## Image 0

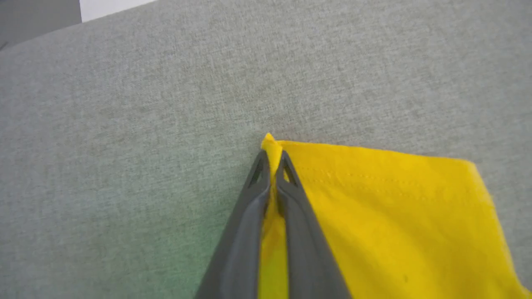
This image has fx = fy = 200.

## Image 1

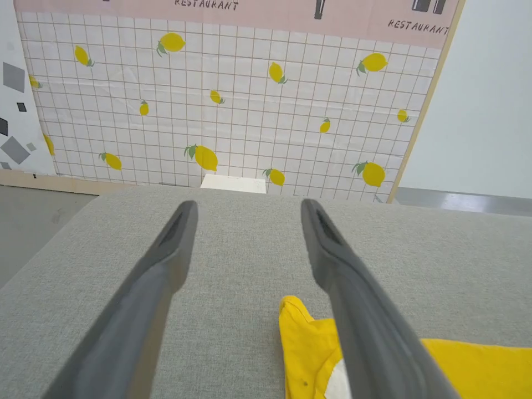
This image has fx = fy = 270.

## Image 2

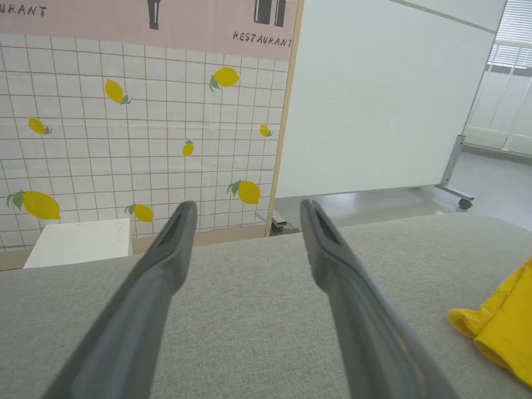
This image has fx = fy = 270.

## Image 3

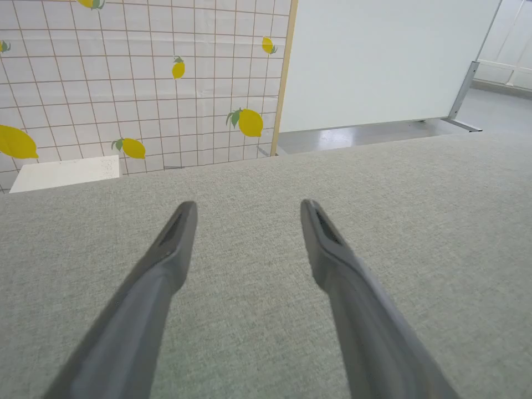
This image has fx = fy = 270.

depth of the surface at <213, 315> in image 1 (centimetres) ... 24
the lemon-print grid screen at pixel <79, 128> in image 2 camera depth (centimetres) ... 62
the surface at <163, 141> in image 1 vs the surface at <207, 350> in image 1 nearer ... surface at <207, 350> in image 1
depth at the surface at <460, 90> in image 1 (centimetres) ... 104
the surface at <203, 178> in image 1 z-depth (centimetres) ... 95
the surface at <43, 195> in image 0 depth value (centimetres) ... 10
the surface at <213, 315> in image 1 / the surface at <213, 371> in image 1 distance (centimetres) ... 5
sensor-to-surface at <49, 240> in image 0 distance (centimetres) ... 10
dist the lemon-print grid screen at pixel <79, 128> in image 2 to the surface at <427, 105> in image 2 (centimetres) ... 146
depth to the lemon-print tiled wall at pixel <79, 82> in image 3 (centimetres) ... 55
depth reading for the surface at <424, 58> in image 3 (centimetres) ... 123
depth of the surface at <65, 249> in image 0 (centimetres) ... 9
